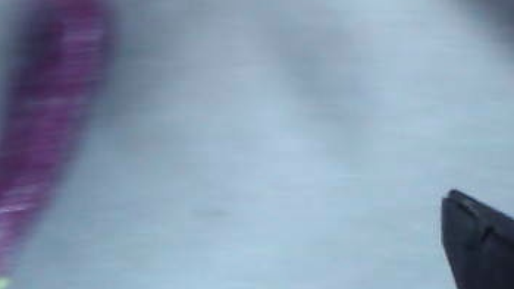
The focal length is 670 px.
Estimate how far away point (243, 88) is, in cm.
33.0
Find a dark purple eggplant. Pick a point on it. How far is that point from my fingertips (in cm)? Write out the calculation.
Where the fingertips would meet: at (219, 216), depth ≈ 13.3 cm
Dark purple eggplant: at (43, 101), depth ≈ 30.3 cm
Ahead = object depth − fingertip depth = 30.3 − 13.3 = 17.0 cm
Right of the fingertips ≈ -8.0 cm
Down from the fingertips ≈ -1.8 cm
Total distance = √(ahead² + right² + down²) = √(17.0² + (-8.0)² + (-1.8)²) = 18.9 cm
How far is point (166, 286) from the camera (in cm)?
31.1
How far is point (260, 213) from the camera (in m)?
0.317
